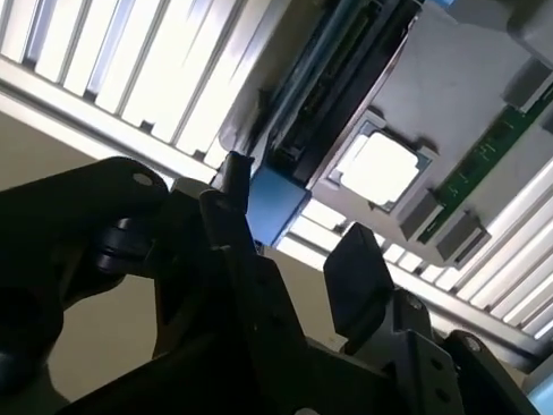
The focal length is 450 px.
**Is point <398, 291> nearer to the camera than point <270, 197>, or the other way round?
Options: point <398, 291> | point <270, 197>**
point <398, 291>

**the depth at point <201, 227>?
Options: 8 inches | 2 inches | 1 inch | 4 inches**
4 inches

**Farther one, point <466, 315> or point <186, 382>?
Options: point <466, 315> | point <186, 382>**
point <466, 315>

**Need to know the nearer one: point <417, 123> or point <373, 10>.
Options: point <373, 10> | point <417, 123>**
point <373, 10>

